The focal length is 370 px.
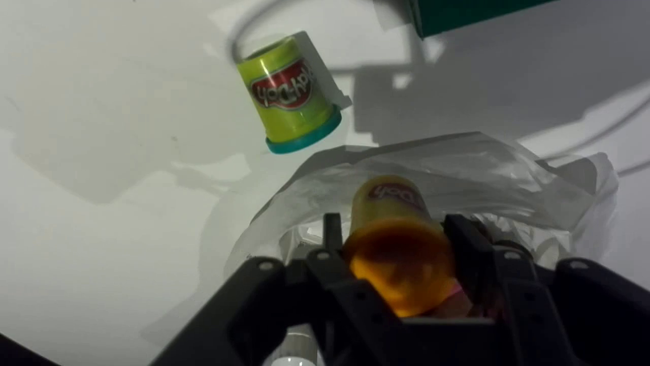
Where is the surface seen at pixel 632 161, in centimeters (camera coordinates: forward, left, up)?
(28.1, -23.0, 1.9)

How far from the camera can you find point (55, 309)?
1.415 feet

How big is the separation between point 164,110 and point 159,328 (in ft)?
1.039

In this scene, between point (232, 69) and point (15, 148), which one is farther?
point (15, 148)

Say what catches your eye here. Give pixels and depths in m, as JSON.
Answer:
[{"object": "orange pot", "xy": [398, 249], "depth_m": 0.152}]

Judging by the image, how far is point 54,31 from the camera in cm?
22.8

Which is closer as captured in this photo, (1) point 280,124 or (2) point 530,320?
(2) point 530,320

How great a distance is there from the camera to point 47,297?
1.364 ft

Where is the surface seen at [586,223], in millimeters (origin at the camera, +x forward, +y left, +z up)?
(298, -207, -30)

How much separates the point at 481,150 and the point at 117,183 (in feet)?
0.936

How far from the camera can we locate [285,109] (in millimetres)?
207

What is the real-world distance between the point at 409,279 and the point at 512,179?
0.512 feet

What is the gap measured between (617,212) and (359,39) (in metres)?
0.268

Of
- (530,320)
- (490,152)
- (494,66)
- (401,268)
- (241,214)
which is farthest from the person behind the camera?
(241,214)

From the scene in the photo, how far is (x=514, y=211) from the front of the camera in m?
0.258

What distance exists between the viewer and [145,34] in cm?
22.7

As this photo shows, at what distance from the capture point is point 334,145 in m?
0.278

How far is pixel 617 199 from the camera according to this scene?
1.008 ft
